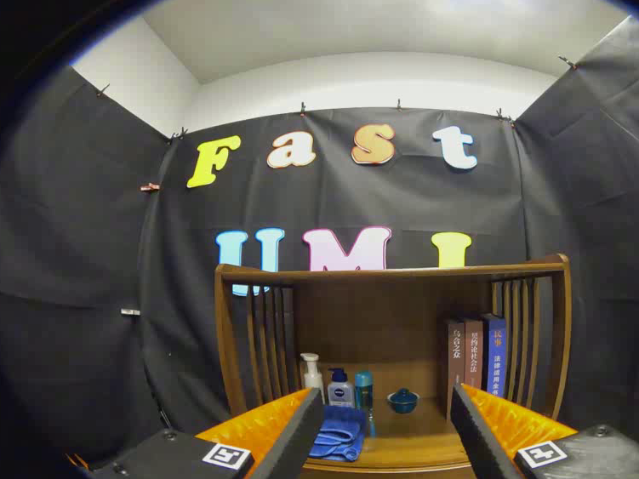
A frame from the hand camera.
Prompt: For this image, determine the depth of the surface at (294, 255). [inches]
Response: 45 inches

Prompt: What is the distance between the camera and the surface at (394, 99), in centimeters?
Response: 127 centimeters

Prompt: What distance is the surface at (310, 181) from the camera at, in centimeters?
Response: 122 centimeters

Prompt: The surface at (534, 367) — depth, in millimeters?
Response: 351 millimeters

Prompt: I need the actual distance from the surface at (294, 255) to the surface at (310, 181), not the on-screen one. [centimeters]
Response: 38 centimeters

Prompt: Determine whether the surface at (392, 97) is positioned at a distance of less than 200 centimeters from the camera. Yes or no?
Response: yes

